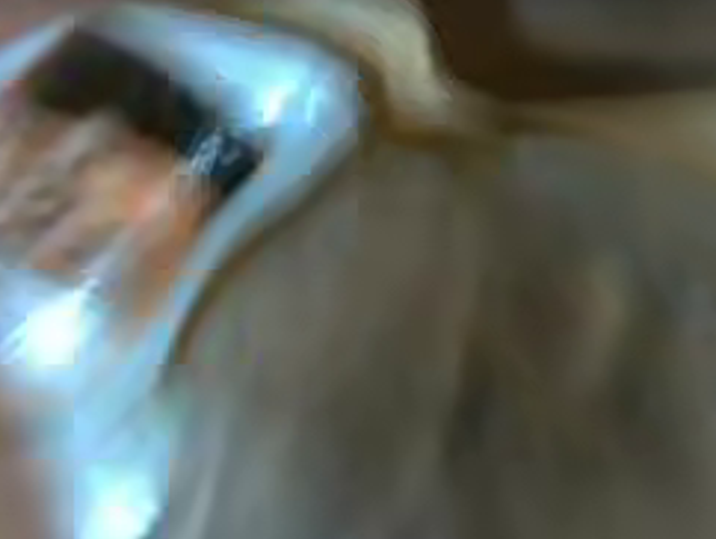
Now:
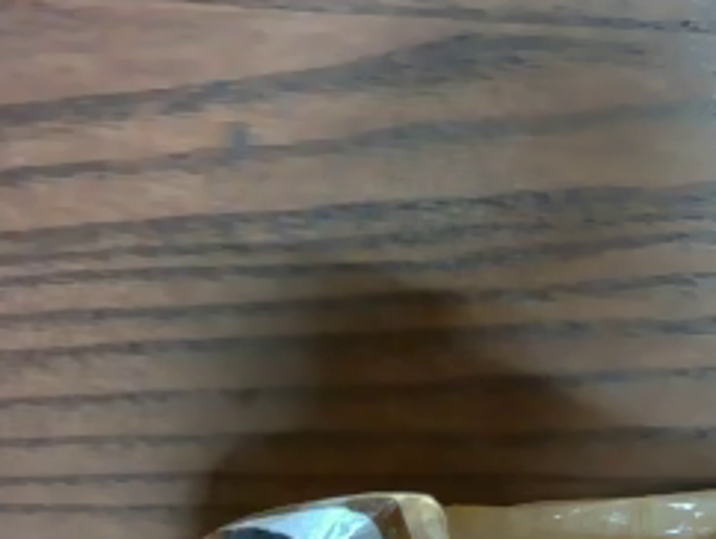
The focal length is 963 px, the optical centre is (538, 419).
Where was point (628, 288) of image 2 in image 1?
out of view
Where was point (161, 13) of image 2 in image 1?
out of view
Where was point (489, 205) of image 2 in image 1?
out of view
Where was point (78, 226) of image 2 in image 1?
out of view
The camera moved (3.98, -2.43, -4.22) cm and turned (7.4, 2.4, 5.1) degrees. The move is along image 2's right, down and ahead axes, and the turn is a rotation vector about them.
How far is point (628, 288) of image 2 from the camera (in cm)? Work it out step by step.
Match in image 1: out of view, so can't triangulate
Estimated depth ≈ 16.2 cm
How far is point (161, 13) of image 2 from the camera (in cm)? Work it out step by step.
Match in image 1: out of view, so can't triangulate
Estimated depth ≈ 15.5 cm
